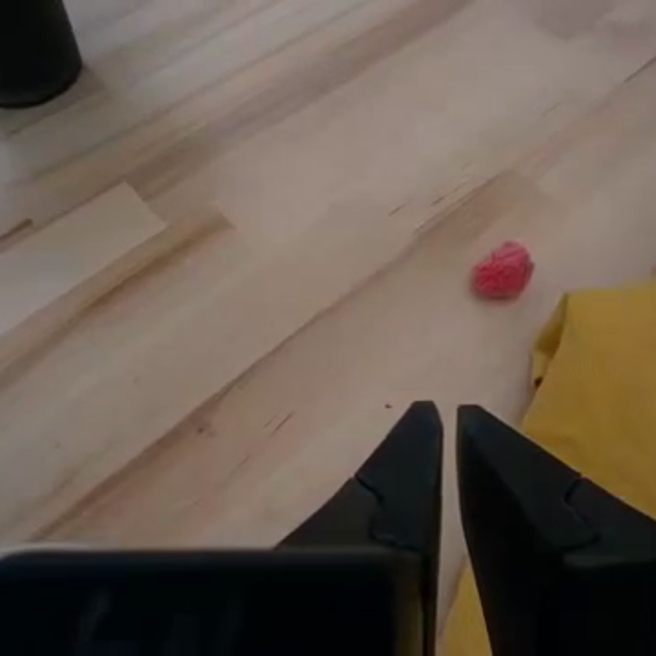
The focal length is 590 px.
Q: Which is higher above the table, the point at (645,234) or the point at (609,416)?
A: the point at (609,416)
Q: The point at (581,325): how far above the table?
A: 0.041m
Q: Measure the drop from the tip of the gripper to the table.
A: 0.148m
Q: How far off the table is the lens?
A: 0.254m
